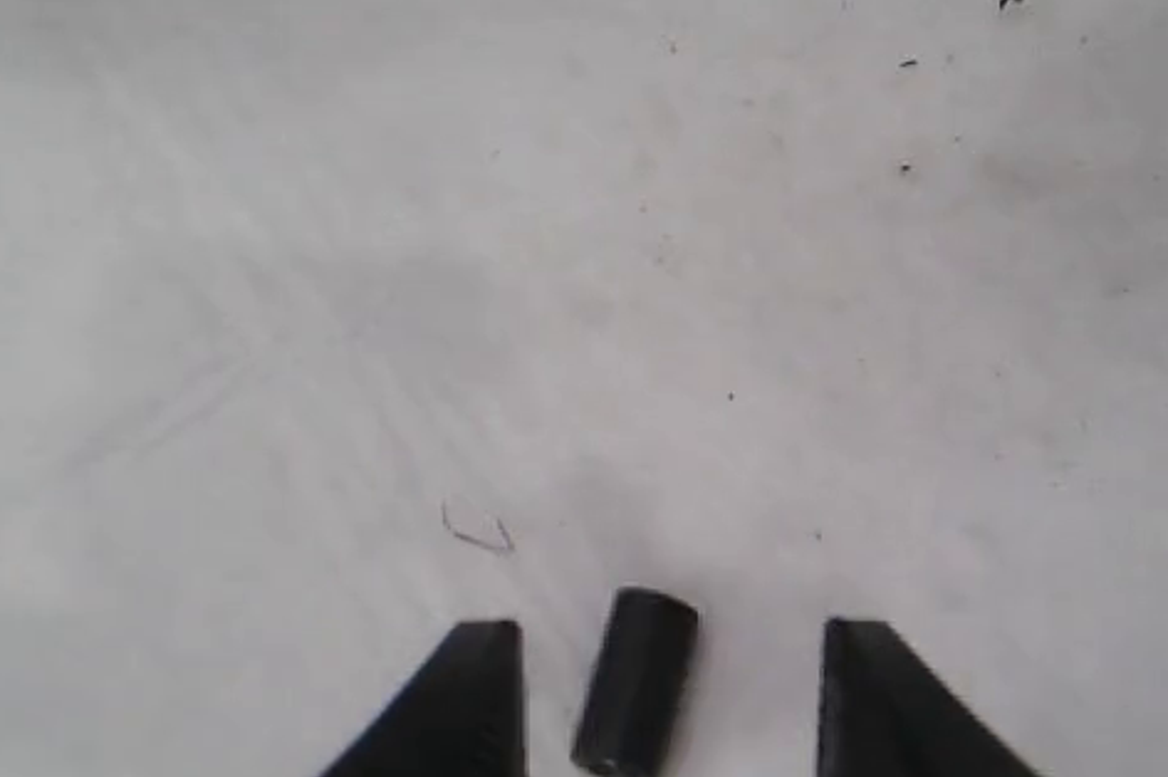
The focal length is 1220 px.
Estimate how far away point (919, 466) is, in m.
0.27
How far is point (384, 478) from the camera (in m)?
0.26
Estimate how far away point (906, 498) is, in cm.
27.0
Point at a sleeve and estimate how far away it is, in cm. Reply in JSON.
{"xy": [637, 686], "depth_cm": 23.2}
